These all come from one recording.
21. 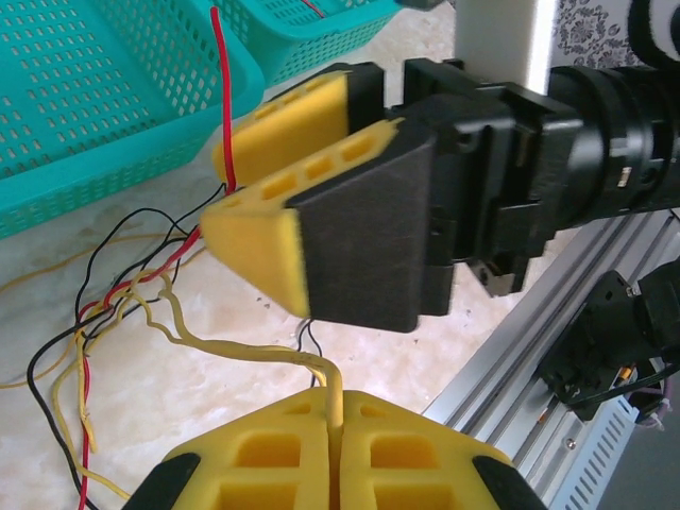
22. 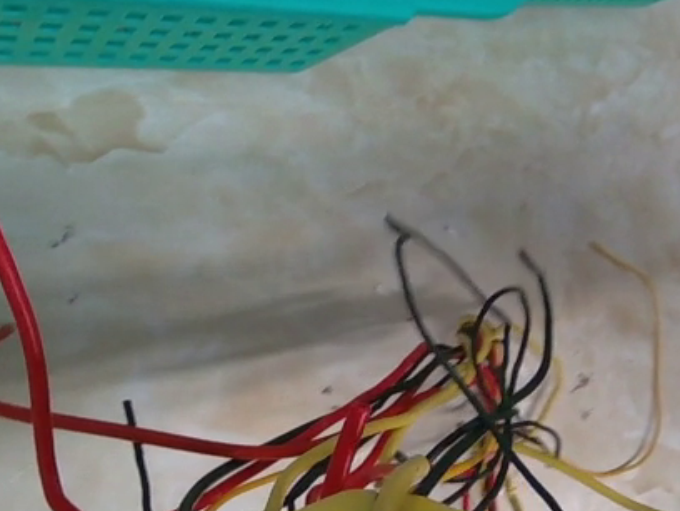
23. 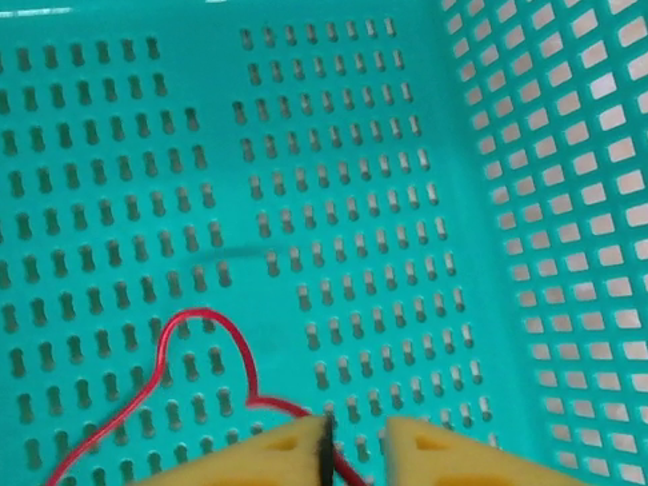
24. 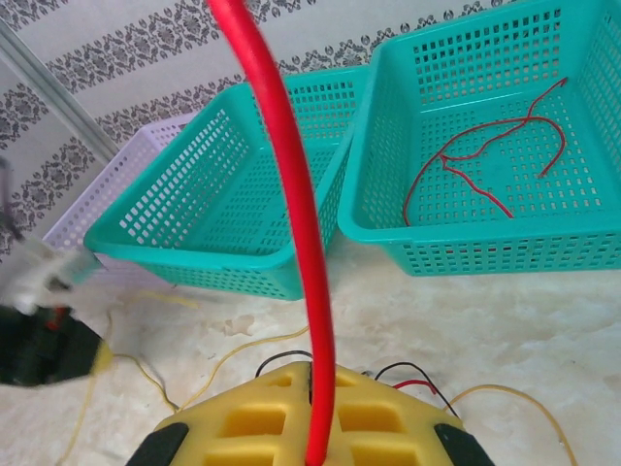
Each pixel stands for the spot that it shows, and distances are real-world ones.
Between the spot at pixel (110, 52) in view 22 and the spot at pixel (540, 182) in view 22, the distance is 22.2 cm.
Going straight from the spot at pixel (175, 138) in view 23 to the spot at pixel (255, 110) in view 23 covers 3.3 cm.
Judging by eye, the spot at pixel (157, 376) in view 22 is 22.8 cm from the camera.
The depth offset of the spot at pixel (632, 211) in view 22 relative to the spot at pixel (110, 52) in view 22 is 14.8 cm.
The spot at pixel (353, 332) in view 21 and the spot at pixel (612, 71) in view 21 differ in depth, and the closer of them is the spot at pixel (612, 71) in view 21.
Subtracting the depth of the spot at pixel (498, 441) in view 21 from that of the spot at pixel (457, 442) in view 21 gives -30.6 cm.
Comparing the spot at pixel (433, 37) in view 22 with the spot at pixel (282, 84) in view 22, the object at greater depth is the spot at pixel (433, 37) in view 22.
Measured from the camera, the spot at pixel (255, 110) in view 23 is 21.0 cm away.
